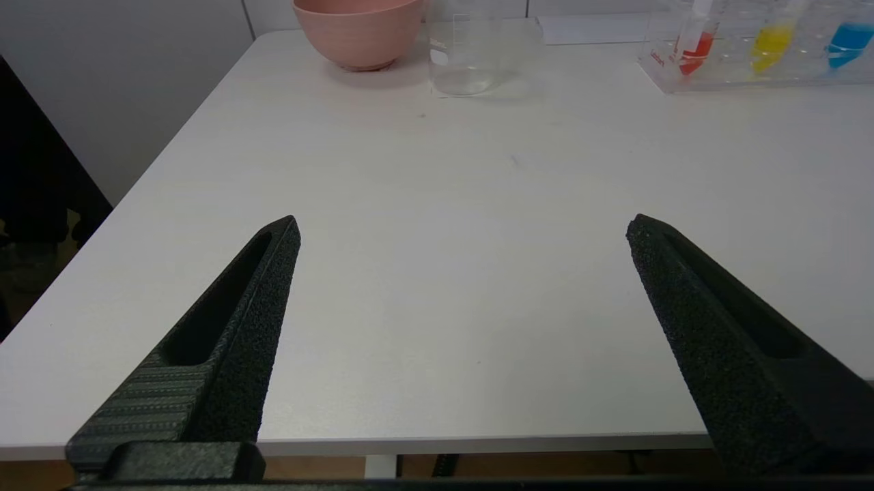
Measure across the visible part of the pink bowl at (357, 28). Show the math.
Actual size ≈ 12.3 cm
Opposite edges: (306, 36), (418, 36)
Size in the image = 418 − 306 = 112 px
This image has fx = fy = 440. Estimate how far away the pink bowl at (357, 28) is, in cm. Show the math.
Distance = focal length × actual size ÷ size in the image = 440 × 12.3 ÷ 112 = 48.3 cm
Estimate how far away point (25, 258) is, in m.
1.28
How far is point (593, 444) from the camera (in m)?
0.21
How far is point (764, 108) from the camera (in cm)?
40.1
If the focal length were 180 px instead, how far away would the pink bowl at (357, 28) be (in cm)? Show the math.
Distance = focal length × actual size ÷ size in the image = 180 × 12.3 ÷ 112 = 19.8 cm
